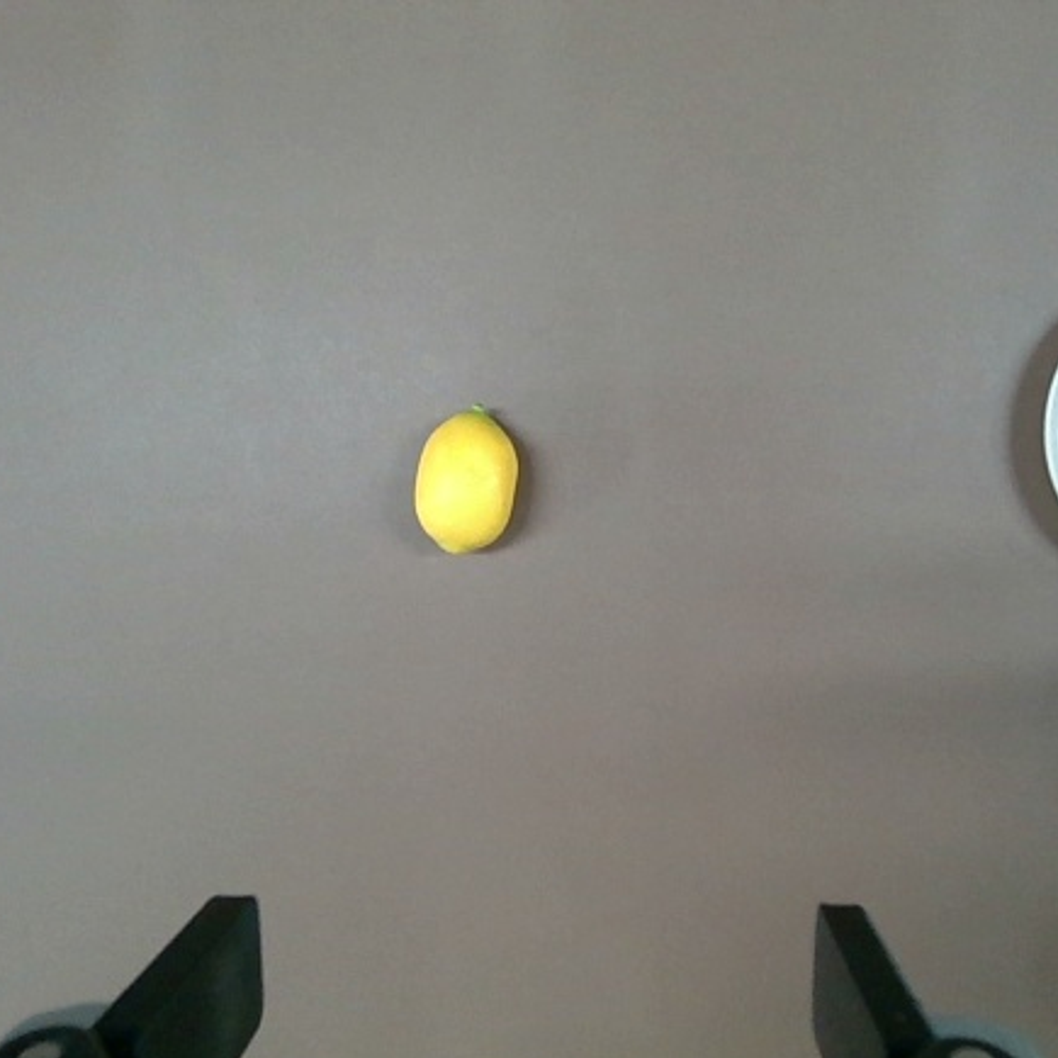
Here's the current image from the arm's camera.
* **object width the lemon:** 5.9 centimeters
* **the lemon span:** 9.3 centimeters
